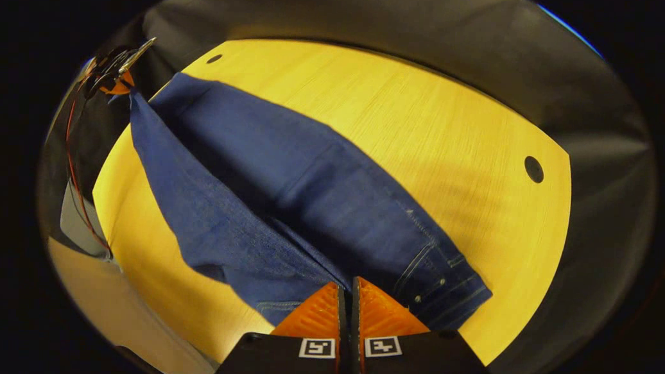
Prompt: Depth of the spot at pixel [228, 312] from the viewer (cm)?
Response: about 20.5 centimeters

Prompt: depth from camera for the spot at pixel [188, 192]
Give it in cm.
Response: about 24.4 centimeters

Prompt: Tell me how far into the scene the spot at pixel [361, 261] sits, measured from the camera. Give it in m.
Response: about 0.211 meters

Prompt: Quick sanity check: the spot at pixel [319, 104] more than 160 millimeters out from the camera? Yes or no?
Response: yes

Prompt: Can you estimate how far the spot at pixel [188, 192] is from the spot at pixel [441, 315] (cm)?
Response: about 37.5 centimeters

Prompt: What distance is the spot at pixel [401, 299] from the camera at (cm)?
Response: about 18.6 centimeters

